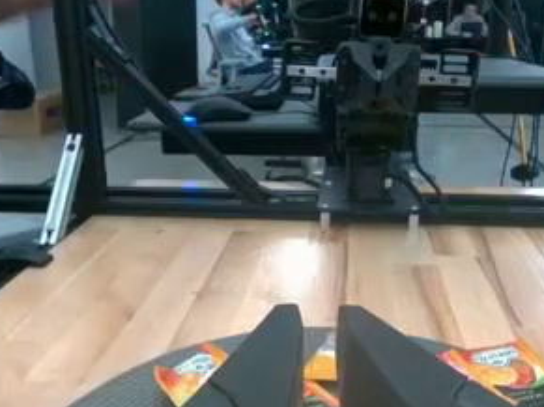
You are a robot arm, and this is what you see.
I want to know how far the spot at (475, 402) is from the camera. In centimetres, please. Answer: roughly 6.8 cm
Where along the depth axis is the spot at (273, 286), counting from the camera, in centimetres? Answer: roughly 57.6 cm
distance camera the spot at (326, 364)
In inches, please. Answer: roughly 17.1 in
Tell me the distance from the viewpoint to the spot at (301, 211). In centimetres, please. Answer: roughly 76.3 cm
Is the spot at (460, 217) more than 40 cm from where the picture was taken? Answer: yes
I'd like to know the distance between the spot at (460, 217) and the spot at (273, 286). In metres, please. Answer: roughly 0.292 m
